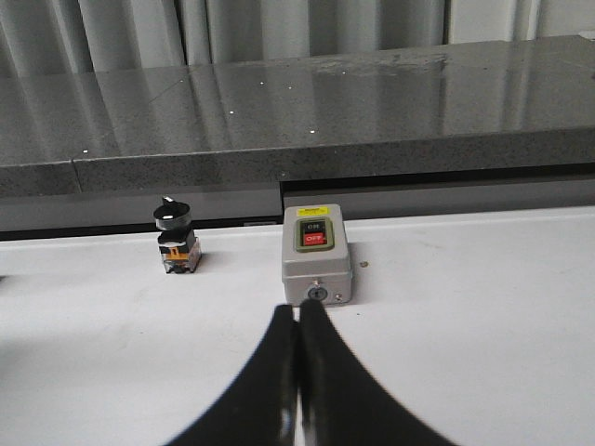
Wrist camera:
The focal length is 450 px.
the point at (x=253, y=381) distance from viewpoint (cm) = 7.8
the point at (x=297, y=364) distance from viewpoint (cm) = 8.7
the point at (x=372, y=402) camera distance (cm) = 7.1
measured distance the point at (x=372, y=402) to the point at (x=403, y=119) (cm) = 48.0
